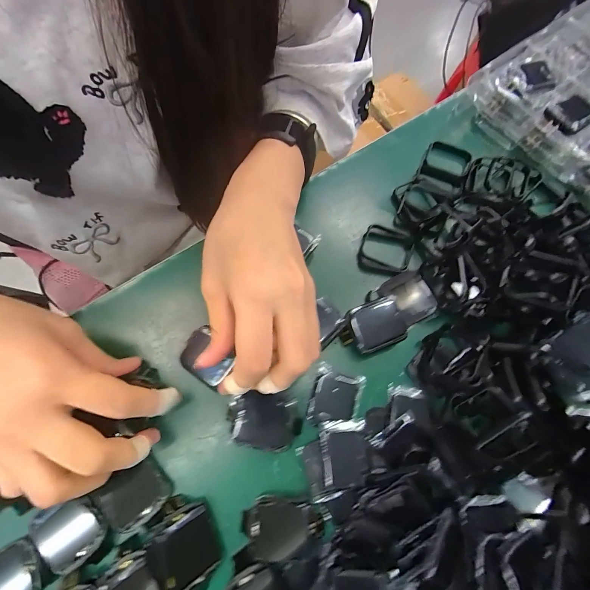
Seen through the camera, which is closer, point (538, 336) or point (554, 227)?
point (538, 336)

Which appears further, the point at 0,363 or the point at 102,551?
the point at 102,551

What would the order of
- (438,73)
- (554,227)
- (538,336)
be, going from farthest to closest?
1. (438,73)
2. (554,227)
3. (538,336)

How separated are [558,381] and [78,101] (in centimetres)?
33.8

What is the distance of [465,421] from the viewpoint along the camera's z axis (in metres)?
0.22

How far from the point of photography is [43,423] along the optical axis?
14.8cm

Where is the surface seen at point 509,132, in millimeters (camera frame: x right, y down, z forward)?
(220, -166, 308)

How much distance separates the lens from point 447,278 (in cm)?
26.1

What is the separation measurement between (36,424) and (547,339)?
0.987ft

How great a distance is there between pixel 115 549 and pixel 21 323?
0.15m

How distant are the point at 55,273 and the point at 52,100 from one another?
0.827 feet

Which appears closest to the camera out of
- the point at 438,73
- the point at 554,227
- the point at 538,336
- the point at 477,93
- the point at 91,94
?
the point at 91,94

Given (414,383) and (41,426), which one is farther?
(414,383)

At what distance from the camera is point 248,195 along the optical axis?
193 millimetres

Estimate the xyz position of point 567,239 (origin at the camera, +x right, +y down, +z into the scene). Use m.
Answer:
(0.209, -0.043, 0.229)

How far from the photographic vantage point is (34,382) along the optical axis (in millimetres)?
144

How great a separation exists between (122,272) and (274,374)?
225mm

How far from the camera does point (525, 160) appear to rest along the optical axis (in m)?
0.29

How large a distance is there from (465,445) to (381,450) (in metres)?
0.06

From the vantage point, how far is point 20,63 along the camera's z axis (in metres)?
0.15

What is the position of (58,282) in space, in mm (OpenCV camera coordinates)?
(-280, -15, 355)

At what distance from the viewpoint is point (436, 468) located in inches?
7.31

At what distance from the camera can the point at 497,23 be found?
73.3 cm
